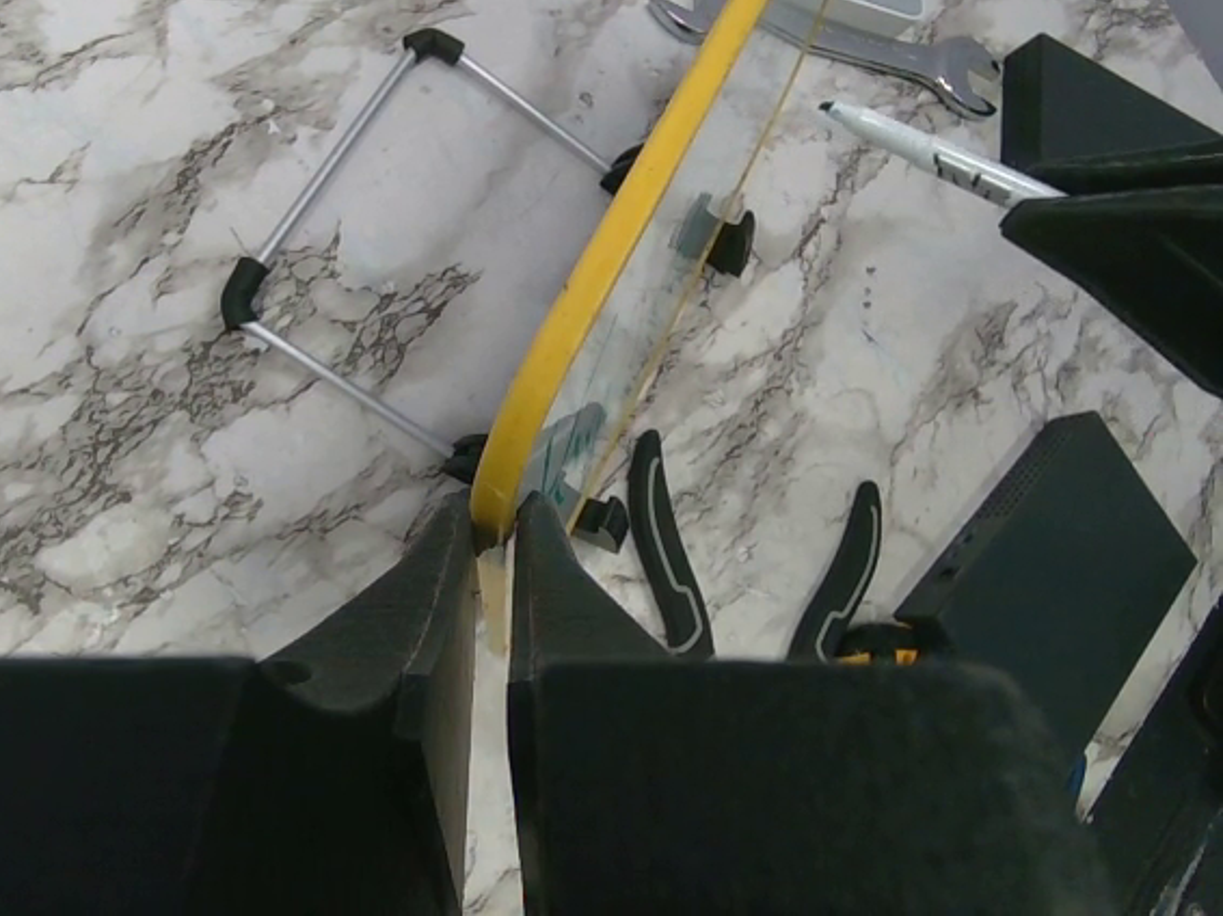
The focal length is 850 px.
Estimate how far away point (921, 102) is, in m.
0.460
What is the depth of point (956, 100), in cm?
46.5
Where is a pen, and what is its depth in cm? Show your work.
Position in the image: (979, 176)
Edges: (821, 104), (1030, 198)
Size in the image = √((1030 − 821)² + (198 − 104)²) = 229 px
Physical size ≈ 6.4 cm
Depth = focal length × physical size / size in the image = 850 × 6.4 / 229 = 23.8 cm
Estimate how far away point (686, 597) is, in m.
0.335
